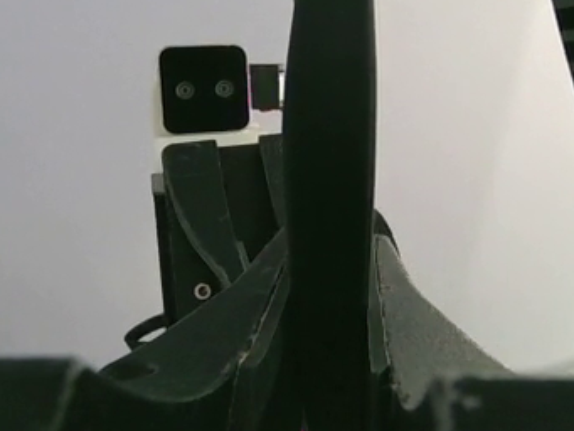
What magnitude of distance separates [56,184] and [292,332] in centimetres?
76.1

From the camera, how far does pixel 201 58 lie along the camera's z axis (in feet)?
0.999

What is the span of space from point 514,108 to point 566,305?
1.029 feet

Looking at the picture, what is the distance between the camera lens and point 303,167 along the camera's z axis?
8.1cm

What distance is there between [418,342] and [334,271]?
0.047 ft

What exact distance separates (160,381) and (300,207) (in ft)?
0.087

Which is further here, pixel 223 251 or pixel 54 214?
pixel 54 214

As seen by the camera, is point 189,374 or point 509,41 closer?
point 189,374

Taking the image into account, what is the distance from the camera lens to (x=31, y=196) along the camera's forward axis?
81.1 centimetres

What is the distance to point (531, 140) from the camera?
92.0 cm

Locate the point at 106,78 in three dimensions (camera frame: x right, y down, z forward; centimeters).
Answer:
(-21.1, -16.3, 79.8)

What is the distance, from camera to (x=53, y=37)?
0.780 metres

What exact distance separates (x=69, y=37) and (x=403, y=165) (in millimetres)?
445

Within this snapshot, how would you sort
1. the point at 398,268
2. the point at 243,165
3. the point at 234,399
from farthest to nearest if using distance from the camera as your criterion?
1. the point at 243,165
2. the point at 398,268
3. the point at 234,399

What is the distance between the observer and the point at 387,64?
0.859 meters

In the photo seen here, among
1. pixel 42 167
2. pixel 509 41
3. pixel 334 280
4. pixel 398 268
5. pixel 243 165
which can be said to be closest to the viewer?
pixel 334 280

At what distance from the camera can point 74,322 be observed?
84.8cm

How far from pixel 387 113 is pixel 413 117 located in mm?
37

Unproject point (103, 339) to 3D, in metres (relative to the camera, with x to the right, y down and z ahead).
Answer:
(-0.224, 0.151, 0.858)

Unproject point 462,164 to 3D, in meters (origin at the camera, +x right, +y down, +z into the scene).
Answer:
(0.245, -0.072, 0.906)

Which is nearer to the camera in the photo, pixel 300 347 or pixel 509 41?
pixel 300 347

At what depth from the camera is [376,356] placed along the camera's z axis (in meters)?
0.081

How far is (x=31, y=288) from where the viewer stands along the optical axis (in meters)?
0.832
